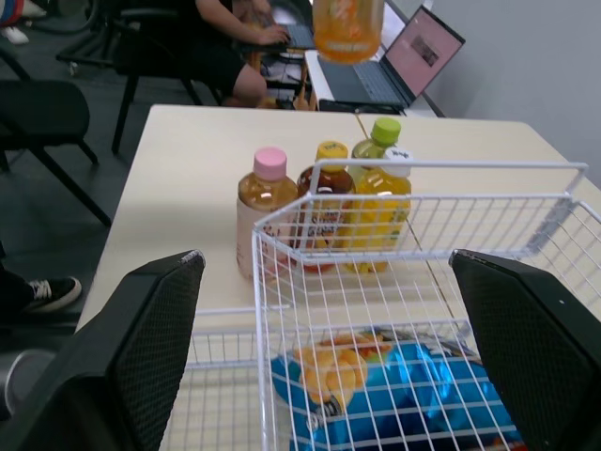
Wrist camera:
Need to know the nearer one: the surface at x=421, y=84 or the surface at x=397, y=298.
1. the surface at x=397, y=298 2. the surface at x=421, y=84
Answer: 1. the surface at x=397, y=298
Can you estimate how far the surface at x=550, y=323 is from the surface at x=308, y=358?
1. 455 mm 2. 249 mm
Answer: 2. 249 mm
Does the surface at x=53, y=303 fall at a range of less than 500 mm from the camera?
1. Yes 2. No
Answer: 2. No
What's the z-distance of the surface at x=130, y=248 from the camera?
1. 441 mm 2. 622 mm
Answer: 1. 441 mm
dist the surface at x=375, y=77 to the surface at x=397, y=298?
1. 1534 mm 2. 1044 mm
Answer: 2. 1044 mm
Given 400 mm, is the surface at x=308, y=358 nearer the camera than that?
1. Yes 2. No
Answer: 1. Yes
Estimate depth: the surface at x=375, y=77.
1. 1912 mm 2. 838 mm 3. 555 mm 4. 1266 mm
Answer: 4. 1266 mm
